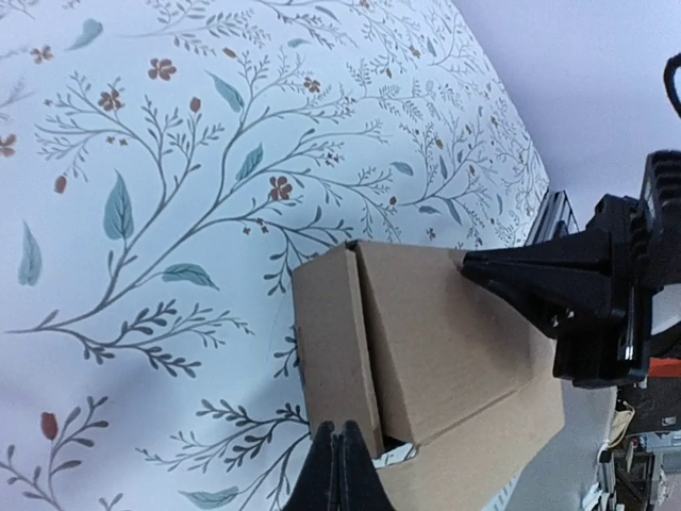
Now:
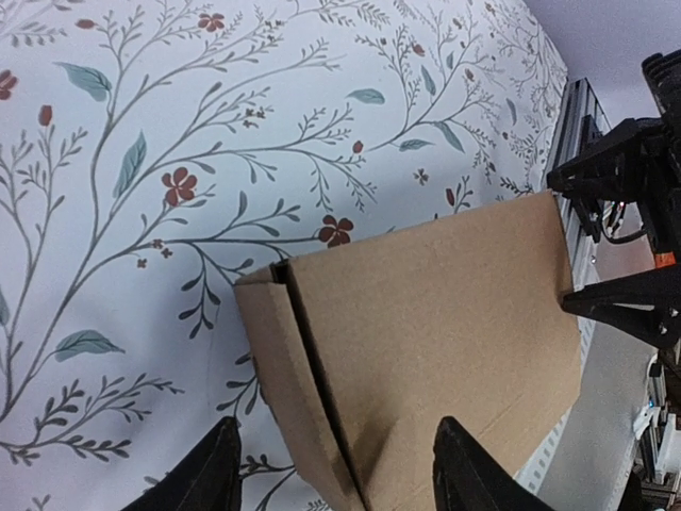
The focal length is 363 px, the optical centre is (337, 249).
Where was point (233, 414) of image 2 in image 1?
[284, 364]
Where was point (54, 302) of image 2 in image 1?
[174, 236]
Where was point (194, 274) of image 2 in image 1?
[280, 250]
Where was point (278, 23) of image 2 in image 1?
[352, 100]
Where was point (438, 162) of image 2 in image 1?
[443, 227]
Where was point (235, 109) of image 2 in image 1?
[321, 150]
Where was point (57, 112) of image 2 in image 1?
[204, 106]
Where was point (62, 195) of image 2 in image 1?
[199, 163]
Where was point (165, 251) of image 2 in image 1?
[264, 228]
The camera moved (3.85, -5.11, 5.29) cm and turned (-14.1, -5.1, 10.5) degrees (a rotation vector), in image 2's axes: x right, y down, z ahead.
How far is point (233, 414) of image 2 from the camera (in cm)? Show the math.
Same point in image 1: (284, 364)
Lens distortion: too large to triangulate
Depth ≈ 13.2 cm
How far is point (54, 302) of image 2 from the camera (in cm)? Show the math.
Same point in image 1: (174, 236)
Lens distortion: too large to triangulate
Depth ≈ 10.3 cm
